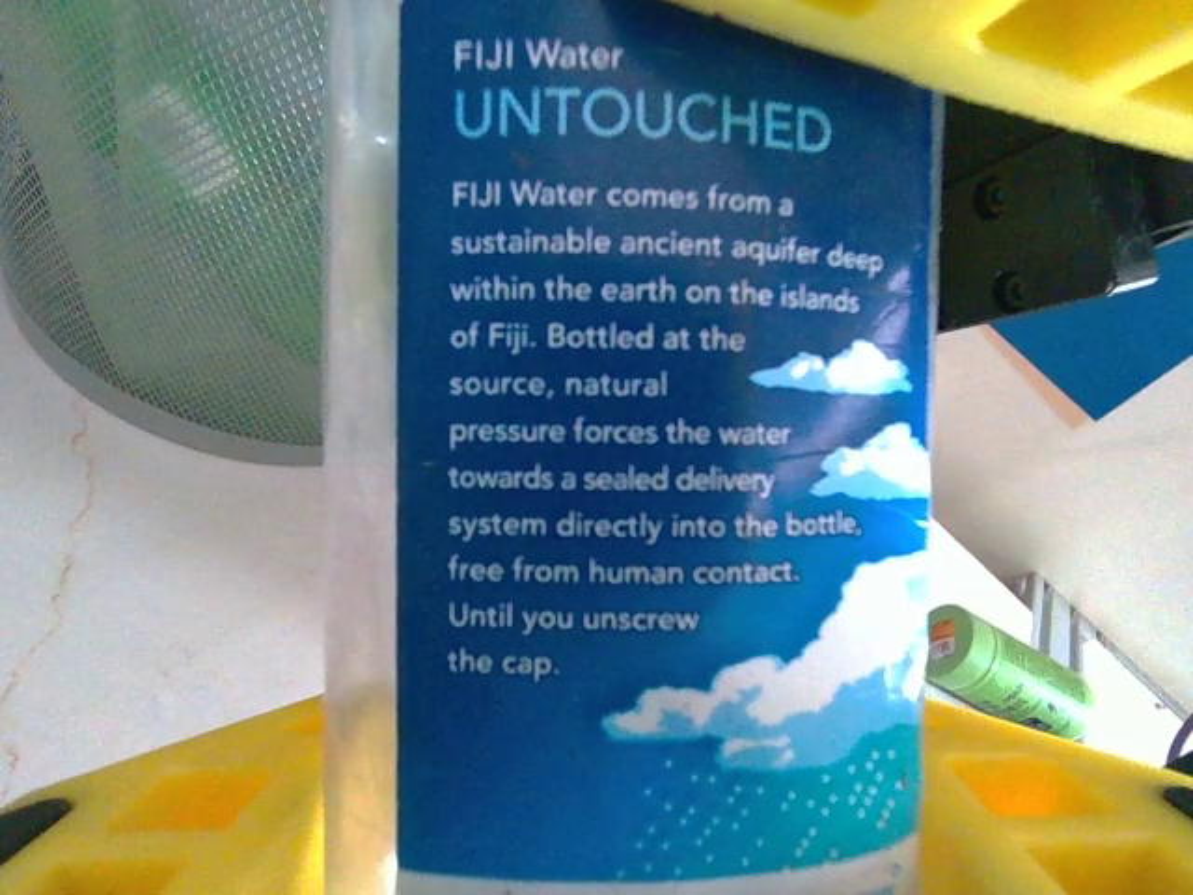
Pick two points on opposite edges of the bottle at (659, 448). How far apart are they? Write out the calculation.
Real size: about 4.7 cm
Endpoints: (326, 445), (924, 452)
Size in pixels = sqrt((924 - 326)^2 + (452 - 445)^2) = 598 px
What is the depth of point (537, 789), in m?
0.052
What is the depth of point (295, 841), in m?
0.062
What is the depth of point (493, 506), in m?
0.053
